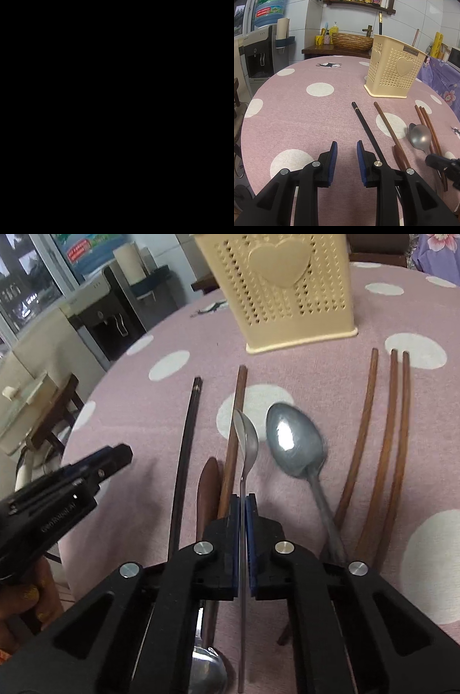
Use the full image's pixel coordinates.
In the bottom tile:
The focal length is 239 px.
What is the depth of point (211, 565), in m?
0.074
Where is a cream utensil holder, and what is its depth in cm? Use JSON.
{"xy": [280, 288], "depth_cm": 19.4}
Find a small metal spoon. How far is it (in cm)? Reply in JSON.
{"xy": [247, 439], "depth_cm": 14.6}
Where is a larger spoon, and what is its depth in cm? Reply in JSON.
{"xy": [293, 439], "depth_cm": 14.7}
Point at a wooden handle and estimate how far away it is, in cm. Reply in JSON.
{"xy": [208, 485], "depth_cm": 15.8}
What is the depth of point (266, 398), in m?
0.207
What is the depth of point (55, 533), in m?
0.085
